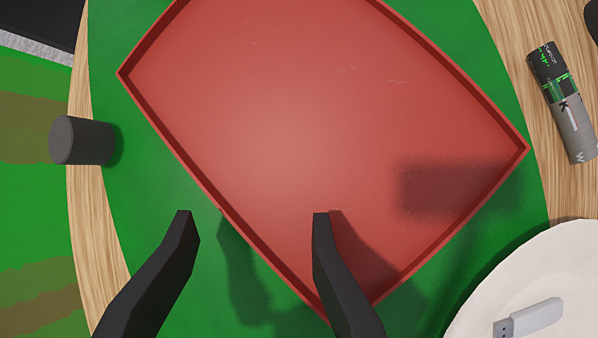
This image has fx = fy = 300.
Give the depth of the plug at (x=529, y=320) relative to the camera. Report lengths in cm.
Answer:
12.3 centimetres
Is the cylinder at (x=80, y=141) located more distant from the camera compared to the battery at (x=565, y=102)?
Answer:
yes
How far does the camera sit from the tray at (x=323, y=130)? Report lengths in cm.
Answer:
15.8 centimetres
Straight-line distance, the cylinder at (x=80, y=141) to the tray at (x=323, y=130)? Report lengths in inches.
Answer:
6.1 inches
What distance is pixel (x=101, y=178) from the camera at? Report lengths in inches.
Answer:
7.7 inches
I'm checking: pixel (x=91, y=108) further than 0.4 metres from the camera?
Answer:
no
